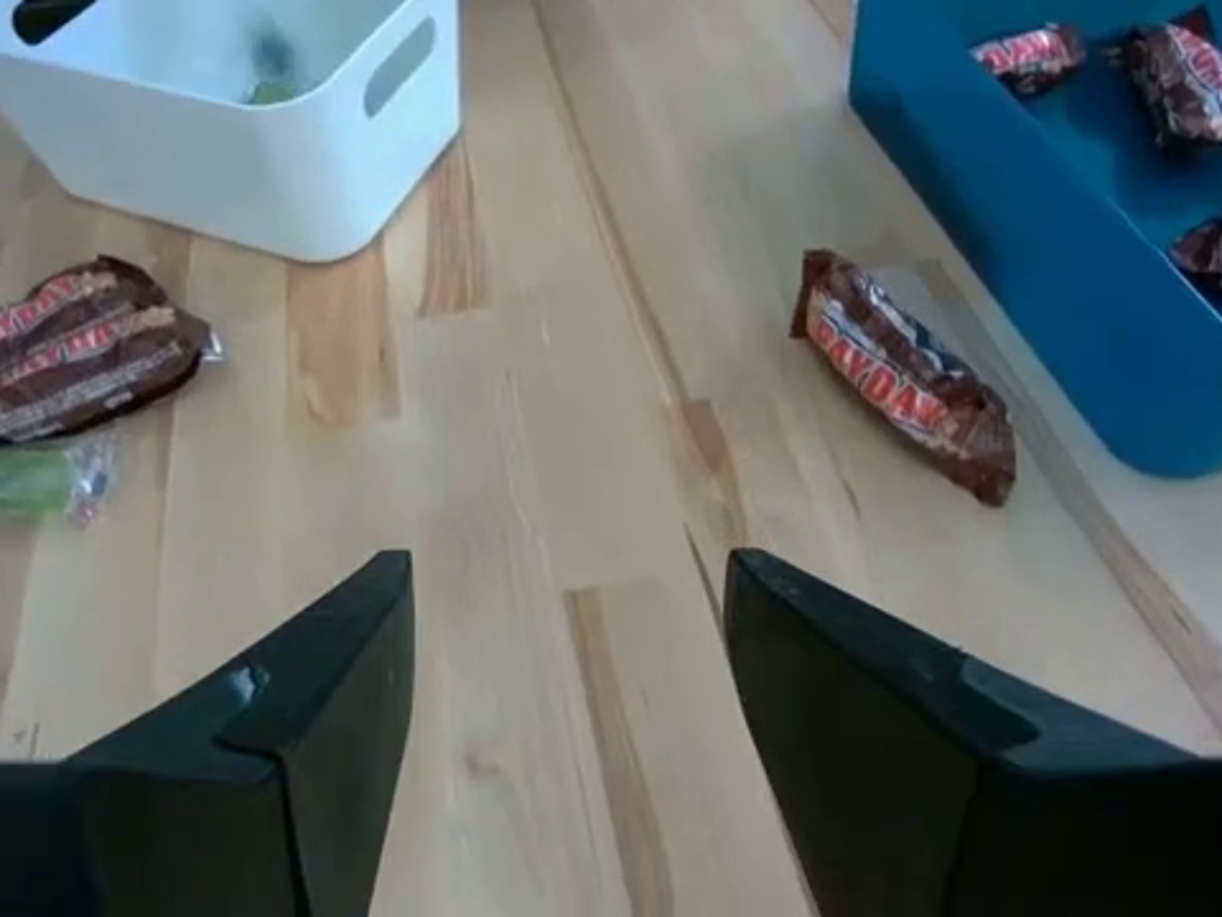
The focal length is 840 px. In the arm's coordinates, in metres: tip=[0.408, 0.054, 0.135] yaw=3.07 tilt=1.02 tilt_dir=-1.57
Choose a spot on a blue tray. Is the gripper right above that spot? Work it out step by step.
Blue tray: at (1192, 370)
Going straight down, the gripper lands at: (622, 843)
Gap right in the picture ≈ 0.169 m
Gap up in the picture ≈ 0.106 m
Picture right, in the arm's axes = (cos(yaw), sin(yaw)) = (cos(3.07), sin(3.07)) = (-0.997, 0.072)
Picture up, in the arm's axes = (-sin(yaw), cos(yaw)) = (-0.072, -0.997)
Move = gap right · picture right + gap up · picture up = 0.169 · (-0.997, 0.072) + 0.106 · (-0.072, -0.997) = (-0.176, -0.094) m
Goal = tip + move = (0.408, 0.054) + (-0.176, -0.094) = (0.232, -0.040) m
Distance to move = √((-0.176)² + (-0.094)²) = 0.200 m
Lined up (within 0.02 m)? 0.200 ≥ 0.02, so no
